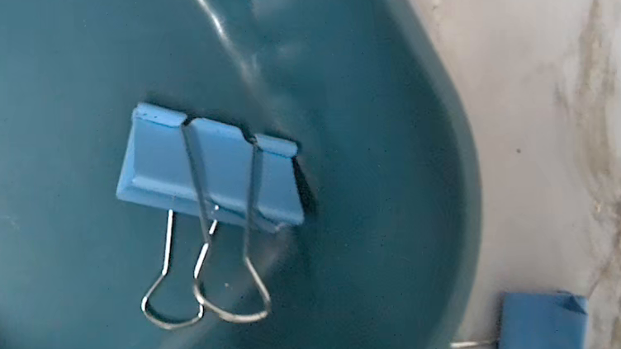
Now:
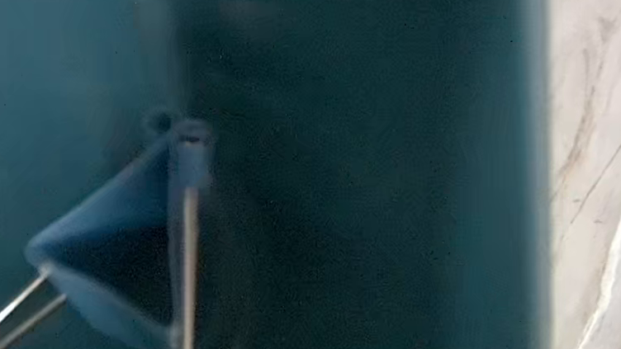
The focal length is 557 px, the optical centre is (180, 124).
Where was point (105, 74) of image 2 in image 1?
[165, 19]
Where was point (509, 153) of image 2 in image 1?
out of view
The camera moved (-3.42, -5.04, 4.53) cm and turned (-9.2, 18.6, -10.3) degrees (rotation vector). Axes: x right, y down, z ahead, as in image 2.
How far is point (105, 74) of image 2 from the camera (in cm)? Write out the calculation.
Match in image 1: (165, 19)
Lens distortion: small, but non-square pixels can throw off triangulation
Depth by eye: about 10.3 cm
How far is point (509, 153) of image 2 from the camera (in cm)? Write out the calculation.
Match in image 1: out of view, so can't triangulate
Depth by eye: about 6.6 cm
